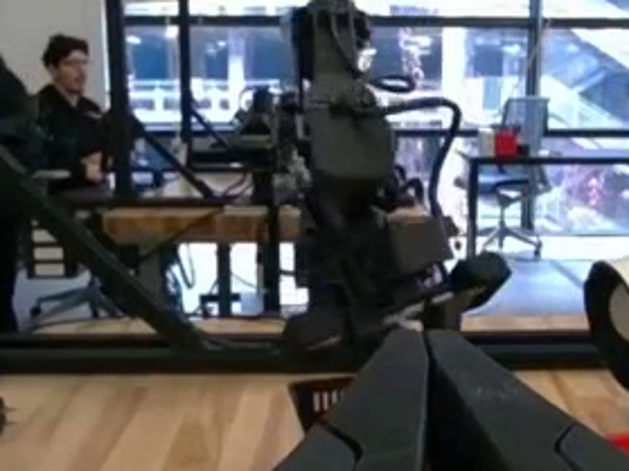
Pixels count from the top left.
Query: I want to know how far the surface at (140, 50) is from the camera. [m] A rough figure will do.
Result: Approximately 3.65 m
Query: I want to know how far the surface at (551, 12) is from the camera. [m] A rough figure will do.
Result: Approximately 3.96 m
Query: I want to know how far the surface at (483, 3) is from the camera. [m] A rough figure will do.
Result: Approximately 3.95 m
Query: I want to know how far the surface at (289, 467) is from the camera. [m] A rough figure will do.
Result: Approximately 0.07 m
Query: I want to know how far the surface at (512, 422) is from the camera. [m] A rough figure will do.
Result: Approximately 0.07 m
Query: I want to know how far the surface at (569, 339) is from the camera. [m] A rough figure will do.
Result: Approximately 0.76 m
